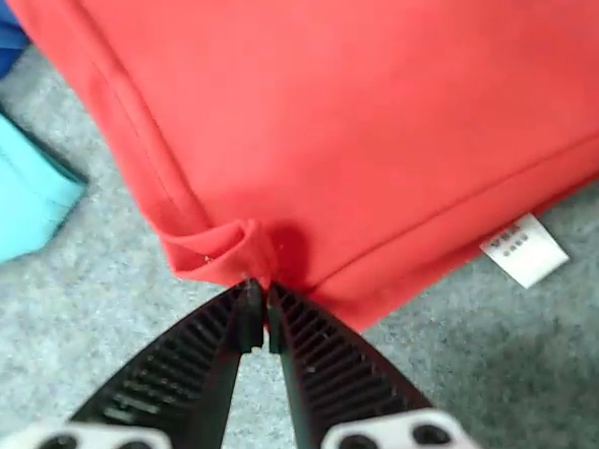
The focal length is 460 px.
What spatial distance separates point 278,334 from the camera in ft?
0.371

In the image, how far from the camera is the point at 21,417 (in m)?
0.183

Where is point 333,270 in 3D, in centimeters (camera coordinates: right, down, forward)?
(1.0, 1.4, 13.7)

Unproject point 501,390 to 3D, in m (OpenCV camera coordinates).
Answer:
(0.062, 0.051, 0.145)

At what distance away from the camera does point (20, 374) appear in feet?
0.589

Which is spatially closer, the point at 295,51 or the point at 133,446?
the point at 133,446

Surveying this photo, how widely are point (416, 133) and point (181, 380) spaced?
0.290 feet

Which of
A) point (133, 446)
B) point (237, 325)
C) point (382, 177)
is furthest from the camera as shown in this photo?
point (382, 177)

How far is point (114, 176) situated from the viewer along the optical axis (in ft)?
0.525

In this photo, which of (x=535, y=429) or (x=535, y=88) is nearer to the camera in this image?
(x=535, y=88)

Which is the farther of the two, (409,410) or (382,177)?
(382,177)

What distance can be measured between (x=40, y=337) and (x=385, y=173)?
0.143 meters

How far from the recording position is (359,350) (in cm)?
9.7

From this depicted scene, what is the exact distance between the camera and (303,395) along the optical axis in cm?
8.6

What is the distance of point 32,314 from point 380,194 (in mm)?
139

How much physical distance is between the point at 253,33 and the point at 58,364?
0.141 metres

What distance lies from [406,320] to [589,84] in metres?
0.082

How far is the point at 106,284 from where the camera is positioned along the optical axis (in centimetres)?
16.7

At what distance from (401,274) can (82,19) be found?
126 millimetres

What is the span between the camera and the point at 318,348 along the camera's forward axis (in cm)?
9.8

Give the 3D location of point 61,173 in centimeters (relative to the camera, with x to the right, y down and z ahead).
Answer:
(-8.2, -1.8, 15.7)

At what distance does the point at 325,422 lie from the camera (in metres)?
0.080

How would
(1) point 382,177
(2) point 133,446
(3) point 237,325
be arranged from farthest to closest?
(1) point 382,177
(3) point 237,325
(2) point 133,446
